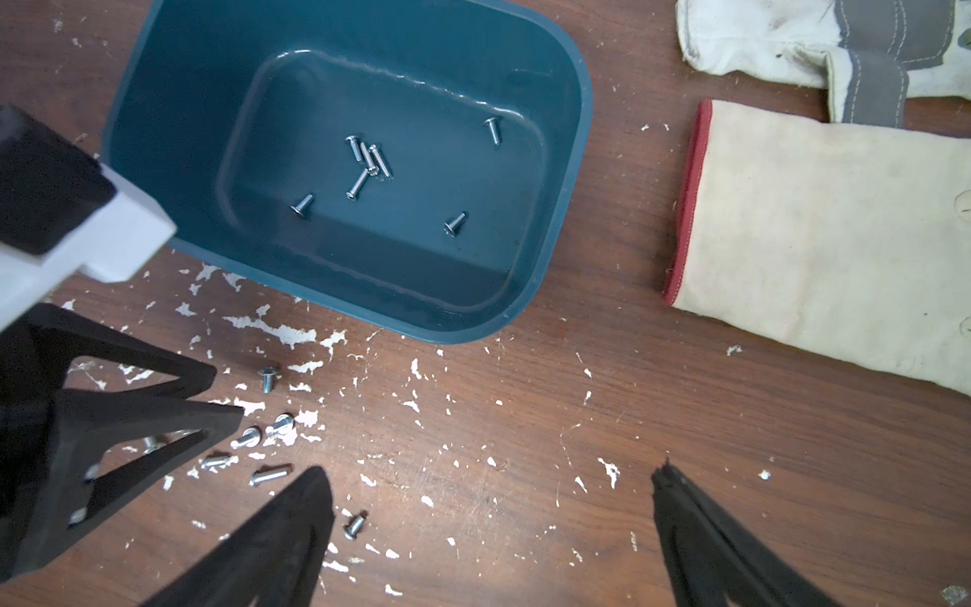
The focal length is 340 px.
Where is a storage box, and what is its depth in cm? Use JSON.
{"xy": [173, 131], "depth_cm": 20.3}
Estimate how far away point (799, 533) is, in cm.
20.7
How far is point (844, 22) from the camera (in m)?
0.222
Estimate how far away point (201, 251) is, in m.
0.173
